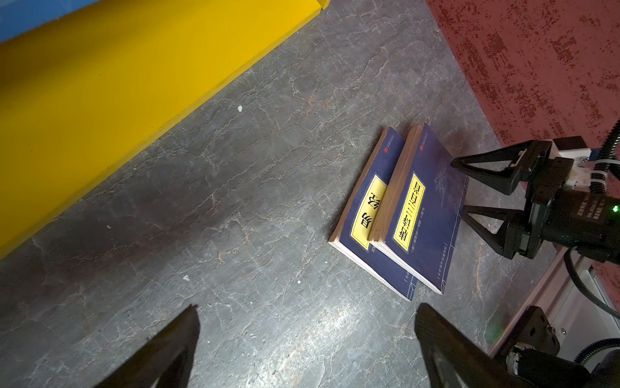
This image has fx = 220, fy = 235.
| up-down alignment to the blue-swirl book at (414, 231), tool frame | 7.8 centimeters down. |
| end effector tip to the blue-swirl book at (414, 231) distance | 22.9 centimeters. |
